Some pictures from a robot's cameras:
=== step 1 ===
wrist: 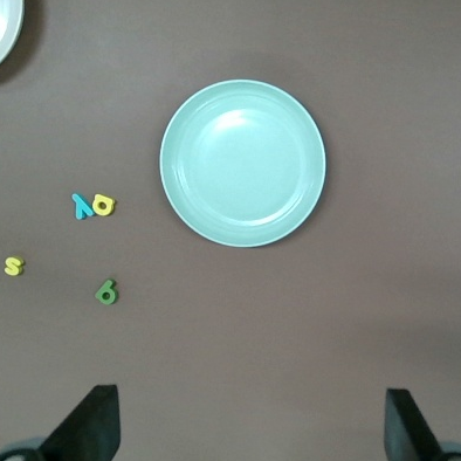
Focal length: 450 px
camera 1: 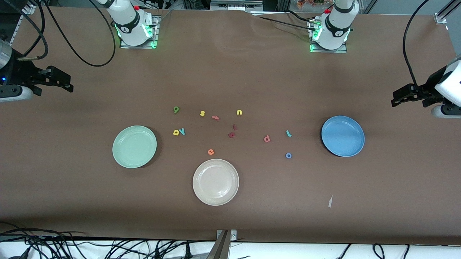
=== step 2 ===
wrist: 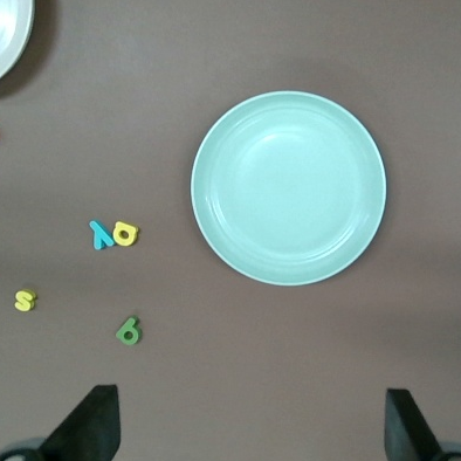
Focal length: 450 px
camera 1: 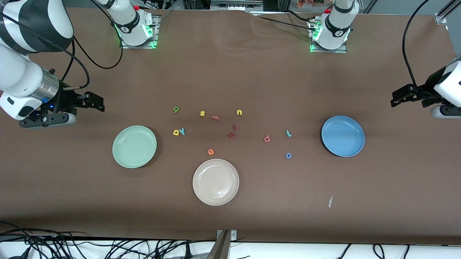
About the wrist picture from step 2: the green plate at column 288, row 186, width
about 19.9 centimetres

